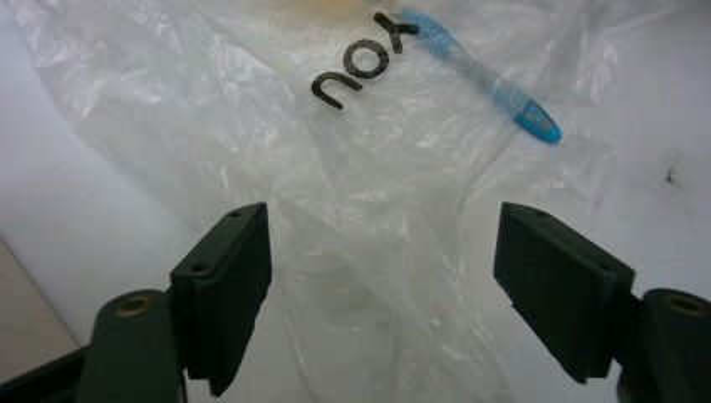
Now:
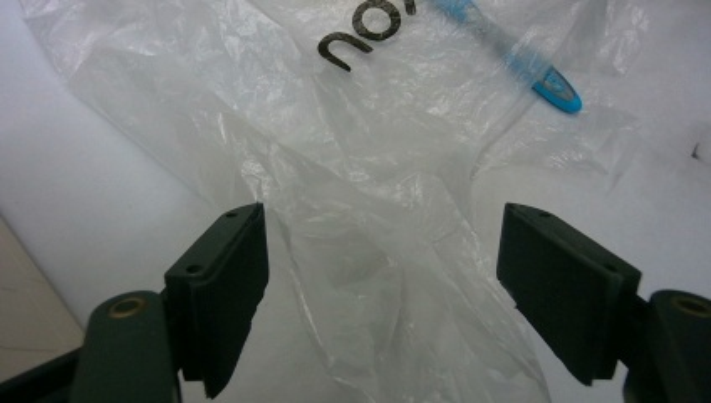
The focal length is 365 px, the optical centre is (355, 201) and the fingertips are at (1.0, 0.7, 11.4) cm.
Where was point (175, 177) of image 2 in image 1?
[179, 216]
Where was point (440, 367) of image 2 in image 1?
[436, 391]
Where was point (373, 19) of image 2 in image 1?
[362, 58]
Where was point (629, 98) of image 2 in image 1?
[605, 127]
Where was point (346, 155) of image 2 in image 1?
[338, 193]
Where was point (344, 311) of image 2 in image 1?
[339, 347]
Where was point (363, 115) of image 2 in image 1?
[354, 151]
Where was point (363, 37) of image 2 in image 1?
[353, 76]
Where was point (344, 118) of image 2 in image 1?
[337, 156]
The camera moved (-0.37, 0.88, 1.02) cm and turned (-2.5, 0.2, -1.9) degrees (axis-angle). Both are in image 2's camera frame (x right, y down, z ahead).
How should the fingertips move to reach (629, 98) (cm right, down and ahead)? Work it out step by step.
Same point in image 1: (605, 127)
Lens distortion: small
With the camera's turn undone = (605, 127) rotated by (2.5, -0.2, 1.9) degrees = (608, 119)
Shift in x = 608 - 629 = -21 px
Pixels from centre = 608 - 355 = 253 px
Depth = (focal length · move right - pixels from centre · move ahead) / shift = (365 · (-0.37) - 253 · 1.02) / (-21) = (-135.05 - 258.06) / (-21) = -393.11 / (-21) = 18.7 cm
Right of the camera ≈ 14.2 cm
Down from the camera ≈ -5.4 cm
Offset = (right, down, depth) - fingertips = (14.2, -5.4, 18.7) - (1.0, 0.7, 11.4) = (13.2, -6.1, 7.3) cm
Would the fingertips close on that exact spot? no
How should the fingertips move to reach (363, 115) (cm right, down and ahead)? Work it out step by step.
Same point in image 1: (354, 151)
Lens distortion: small
With the camera's turn undone = (354, 151) rotated by (2.5, -0.2, 1.9) degrees = (355, 135)
Shift in y = 135 - 115 = 20 px
Pixels from centre = 135 - 201 = -66 px
Depth = (focal length · move down - pixels from centre · move ahead) / shift = (365 · 0.88 - (-66) · 1.02) / 20 = (321.2 - (-67.32)) / 20 = 388.52 / 20 = 19.4 cm
Right of the camera = (x - centre x) · depth / focal length = (363 - 355) · 19.4 / 365 = 0.4 cm
Down from the camera = (y - centre y) · depth / focal length = (115 - 201) · 19.4 / 365 = -4.6 cm
Offset = (right, down, depth) - fingertips = (0.4, -4.6, 19.4) - (1.0, 0.7, 11.4) = (-0.6, -5.3, 8.0) cm
Would the fingertips close on that exact spot? no
